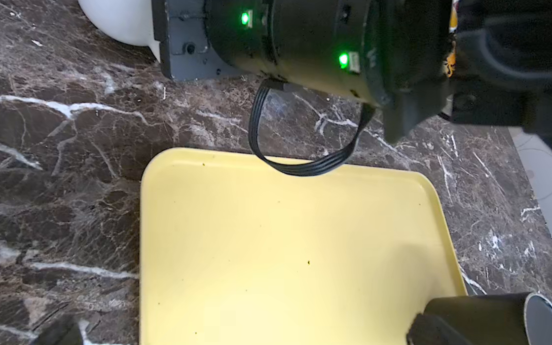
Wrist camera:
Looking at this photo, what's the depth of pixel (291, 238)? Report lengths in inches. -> 12.5
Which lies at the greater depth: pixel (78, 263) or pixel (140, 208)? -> pixel (140, 208)
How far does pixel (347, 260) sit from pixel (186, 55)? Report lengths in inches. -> 10.0
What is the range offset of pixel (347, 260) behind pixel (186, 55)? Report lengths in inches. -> 6.8
